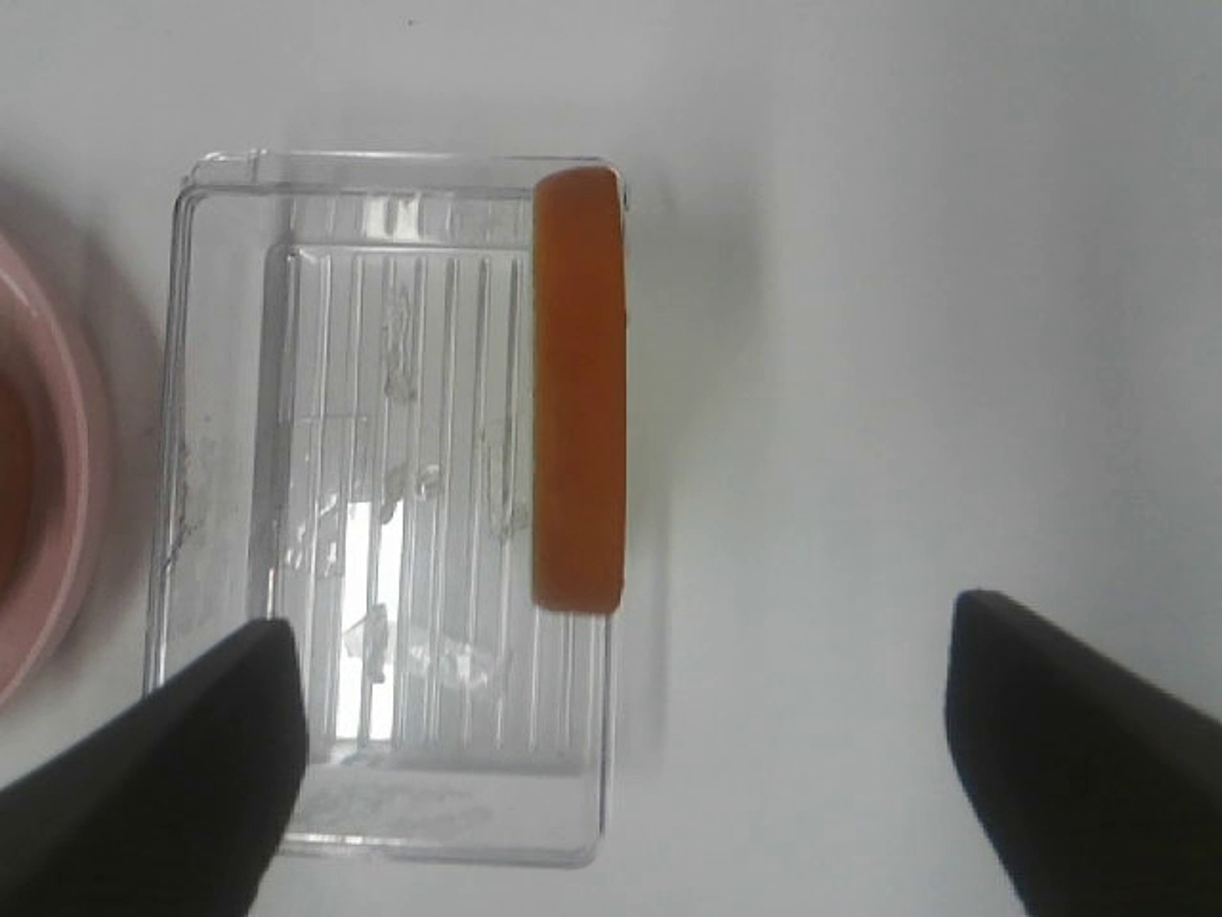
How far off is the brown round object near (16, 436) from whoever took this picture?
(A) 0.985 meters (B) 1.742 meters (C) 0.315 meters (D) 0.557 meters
(C) 0.315 meters
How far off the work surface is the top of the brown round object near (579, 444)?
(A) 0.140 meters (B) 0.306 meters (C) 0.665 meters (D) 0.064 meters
(A) 0.140 meters
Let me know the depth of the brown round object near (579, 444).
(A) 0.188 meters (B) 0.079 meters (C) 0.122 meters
(A) 0.188 meters
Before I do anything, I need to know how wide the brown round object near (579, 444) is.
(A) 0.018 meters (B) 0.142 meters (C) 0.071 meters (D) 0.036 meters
(A) 0.018 meters
